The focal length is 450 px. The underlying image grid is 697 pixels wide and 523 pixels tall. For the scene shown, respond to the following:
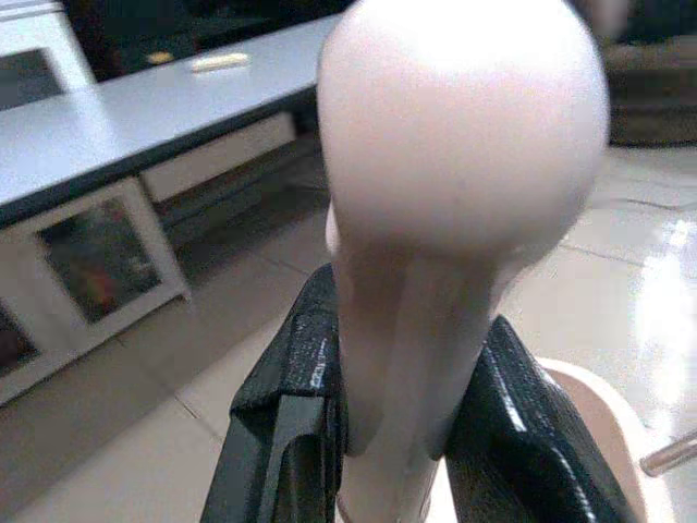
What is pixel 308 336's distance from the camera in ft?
0.22

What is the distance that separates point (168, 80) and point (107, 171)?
0.47 m

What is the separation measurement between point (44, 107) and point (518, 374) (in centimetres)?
106.4

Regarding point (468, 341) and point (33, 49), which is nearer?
point (468, 341)

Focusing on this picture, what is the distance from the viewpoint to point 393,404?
0.06 metres

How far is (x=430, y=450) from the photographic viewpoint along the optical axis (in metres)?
0.07

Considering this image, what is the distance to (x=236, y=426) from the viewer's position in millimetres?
61

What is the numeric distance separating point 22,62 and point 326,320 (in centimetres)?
118.1

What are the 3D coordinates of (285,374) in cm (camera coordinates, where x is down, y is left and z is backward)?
(1.6, 0.9, -6.2)

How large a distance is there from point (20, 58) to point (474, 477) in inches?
47.56

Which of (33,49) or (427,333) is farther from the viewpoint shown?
(33,49)

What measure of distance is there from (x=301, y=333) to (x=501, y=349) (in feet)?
0.10

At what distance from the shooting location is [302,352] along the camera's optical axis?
0.211ft

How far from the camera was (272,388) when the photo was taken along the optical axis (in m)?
0.06

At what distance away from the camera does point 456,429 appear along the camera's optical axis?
0.225ft

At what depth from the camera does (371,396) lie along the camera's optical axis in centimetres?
6.3

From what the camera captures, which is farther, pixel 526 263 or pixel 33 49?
pixel 33 49

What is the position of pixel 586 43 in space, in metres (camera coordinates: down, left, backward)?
(-0.030, -0.032, -0.061)

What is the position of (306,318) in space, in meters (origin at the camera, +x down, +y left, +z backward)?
(0.009, 0.007, -0.069)

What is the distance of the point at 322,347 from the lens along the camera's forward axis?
0.07 metres
